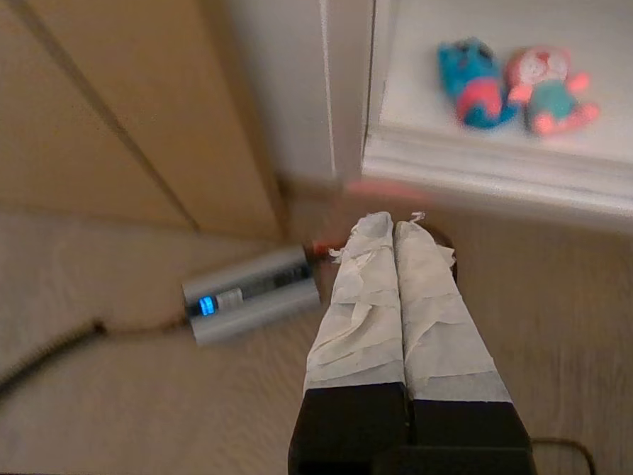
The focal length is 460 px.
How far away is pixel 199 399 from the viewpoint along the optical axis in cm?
74.7

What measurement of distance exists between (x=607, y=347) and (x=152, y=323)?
0.770 meters

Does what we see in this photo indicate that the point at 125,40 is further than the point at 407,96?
No

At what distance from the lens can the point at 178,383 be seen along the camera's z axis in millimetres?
759

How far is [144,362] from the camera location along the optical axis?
77.4 cm

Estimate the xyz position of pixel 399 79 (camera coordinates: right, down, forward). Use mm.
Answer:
(156, -296, 864)

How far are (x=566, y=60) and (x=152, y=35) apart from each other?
69.3 cm

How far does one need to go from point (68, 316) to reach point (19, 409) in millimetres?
160

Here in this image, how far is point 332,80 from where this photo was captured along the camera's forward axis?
0.600 meters

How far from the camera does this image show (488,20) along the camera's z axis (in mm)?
904

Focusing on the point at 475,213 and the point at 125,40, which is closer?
the point at 125,40

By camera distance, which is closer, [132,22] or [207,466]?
[132,22]

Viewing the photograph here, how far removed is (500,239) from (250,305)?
459 mm

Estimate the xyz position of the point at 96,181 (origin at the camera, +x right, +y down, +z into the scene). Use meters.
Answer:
(-0.328, -0.084, 0.709)

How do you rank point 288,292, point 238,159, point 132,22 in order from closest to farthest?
point 132,22 < point 238,159 < point 288,292

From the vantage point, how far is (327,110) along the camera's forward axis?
2.157ft

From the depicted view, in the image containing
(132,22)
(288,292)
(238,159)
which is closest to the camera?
(132,22)

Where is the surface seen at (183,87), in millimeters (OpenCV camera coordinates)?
(-132, -149, 470)

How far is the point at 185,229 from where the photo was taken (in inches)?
33.22

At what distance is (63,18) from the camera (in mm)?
415

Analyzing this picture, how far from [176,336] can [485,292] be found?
1.750ft

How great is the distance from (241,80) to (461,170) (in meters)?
0.458

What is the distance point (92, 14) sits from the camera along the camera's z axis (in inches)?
15.93
